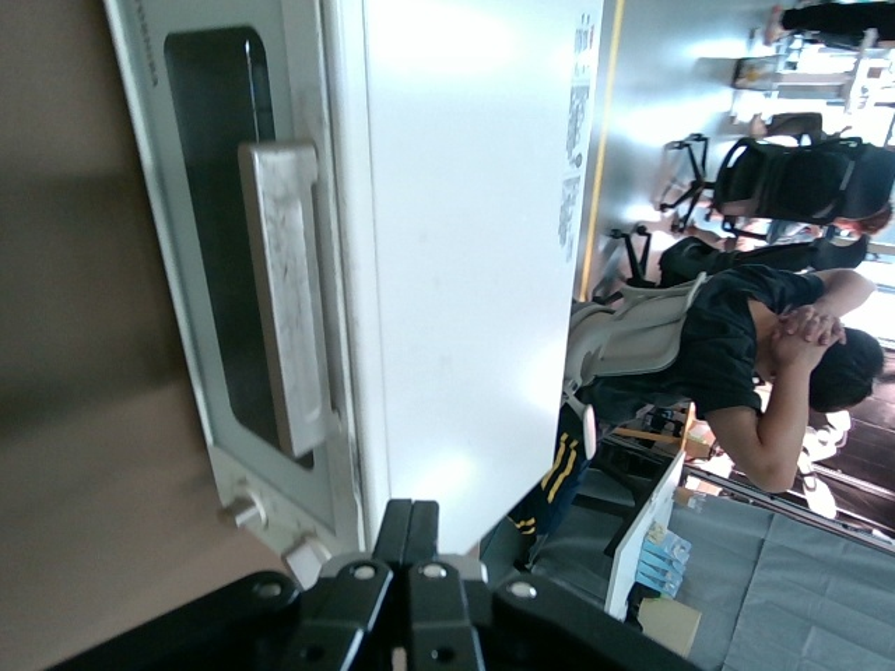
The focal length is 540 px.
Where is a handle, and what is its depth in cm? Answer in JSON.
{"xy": [277, 171], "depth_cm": 19.5}
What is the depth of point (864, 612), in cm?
221.0
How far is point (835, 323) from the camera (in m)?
1.278
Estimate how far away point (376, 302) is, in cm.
23.2
